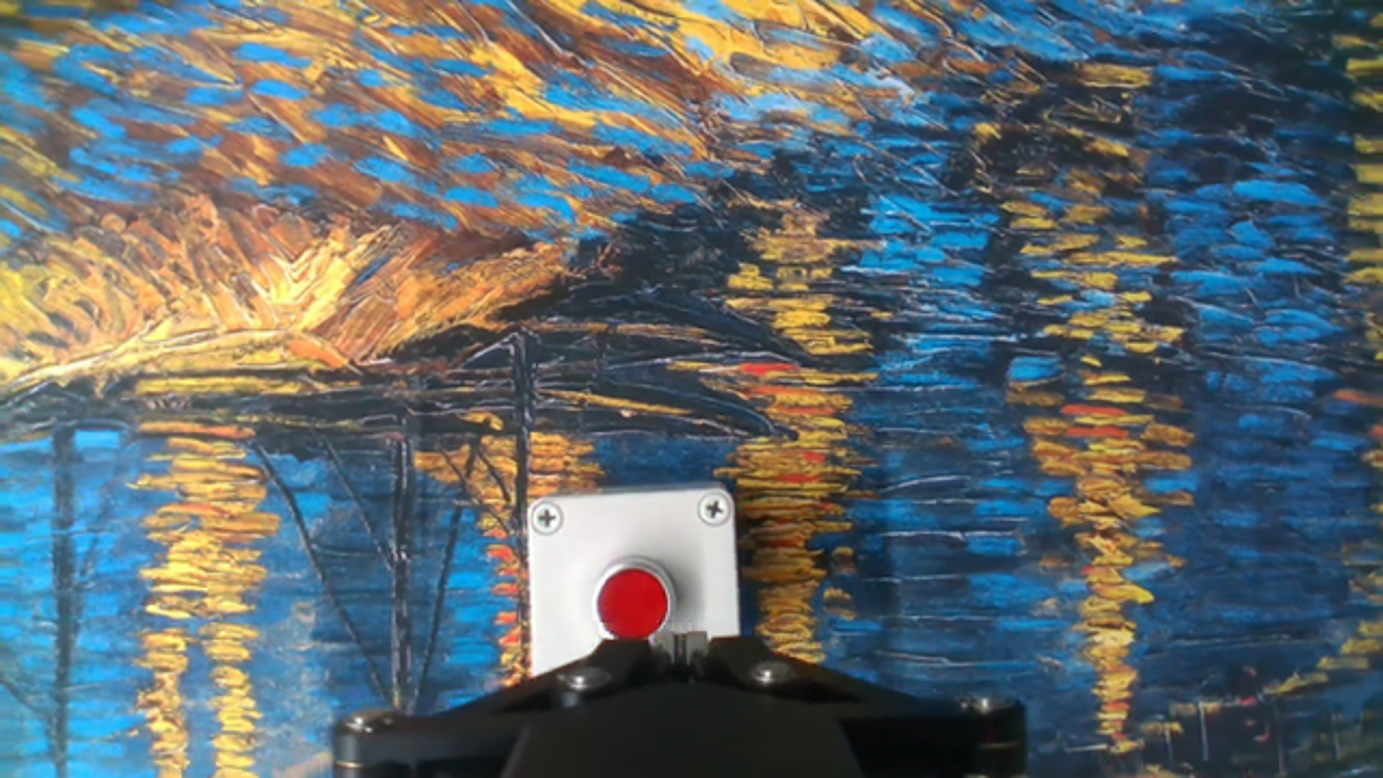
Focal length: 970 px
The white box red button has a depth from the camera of 311 millimeters.
